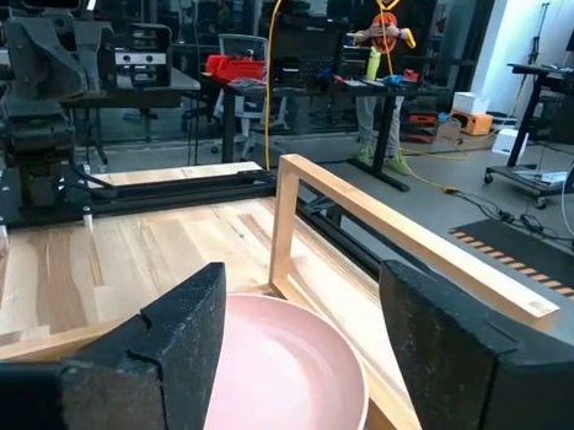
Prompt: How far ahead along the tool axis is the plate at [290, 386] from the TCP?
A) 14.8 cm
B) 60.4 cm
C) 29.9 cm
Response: A

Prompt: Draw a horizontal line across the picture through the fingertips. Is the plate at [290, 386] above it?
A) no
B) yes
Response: A

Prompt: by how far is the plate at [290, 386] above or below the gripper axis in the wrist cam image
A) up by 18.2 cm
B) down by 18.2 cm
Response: B

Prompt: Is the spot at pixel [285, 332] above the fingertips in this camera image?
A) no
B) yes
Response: A

